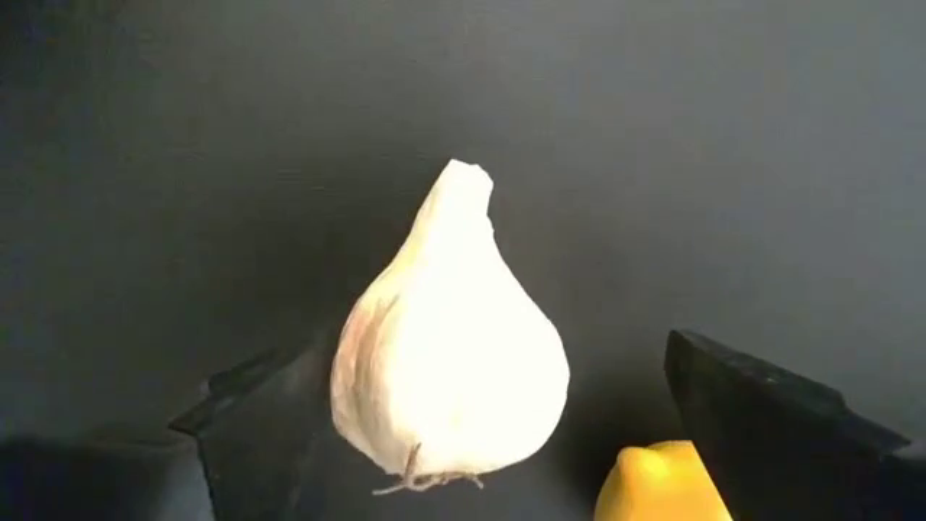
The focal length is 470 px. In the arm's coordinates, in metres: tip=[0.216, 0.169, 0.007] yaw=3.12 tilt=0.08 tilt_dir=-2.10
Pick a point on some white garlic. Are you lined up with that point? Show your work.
White garlic: pixel (452, 368)
Spot straight below the gripper: (512, 342)
Gap right in the picture ≈ -0.014 m
Gap up in the picture ≈ 0.007 m, ignoring height (the point only appears below the landing spot because of the viewpoint)
Picture right, in the arm's axes = (cos(yaw), sin(yaw)) = (cos(3.12), sin(3.12)) = (-1.000, 0.022)
Picture up, in the arm's axes = (-sin(yaw), cos(yaw)) = (-0.022, -1.000)
Move = gap right * picture right + gap up * picture up = -0.014 * (-1.000, 0.022) + 0.007 * (-0.022, -1.000) = (0.014, -0.007) m
Target = tip + move = (0.216, 0.169) + (0.014, -0.007) = (0.230, 0.162) m
Distance to move = sqrt(0.014^2 + (-0.007)^2) = 0.016 m
Lined up (within 0.02 m)? 0.016 < 0.02, so yes
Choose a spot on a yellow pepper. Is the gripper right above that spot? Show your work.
Yellow pepper: pixel (657, 489)
Spot straight below the gripper: (512, 342)
Gap right in the picture ≈ 0.035 m
Gap up in the picture ≈ -0.033 m
Picture right, in the arm's axes = (cos(yaw), sin(yaw)) = (cos(3.12), sin(3.12)) = (-1.000, 0.022)
Picture up, in the arm's axes = (-sin(yaw), cos(yaw)) = (-0.022, -1.000)
Move = gap right * picture right + gap up * picture up = 0.035 * (-1.000, 0.022) + (-0.033) * (-0.022, -1.000) = (-0.034, 0.034) m
Target = tip + move = (0.216, 0.169) + (-0.034, 0.034) = (0.182, 0.203) m
Distance to move = sqrt((-0.034)^2 + 0.034^2) = 0.048 m
Lined up (within 0.02 m)? 0.048 >= 0.02, so no
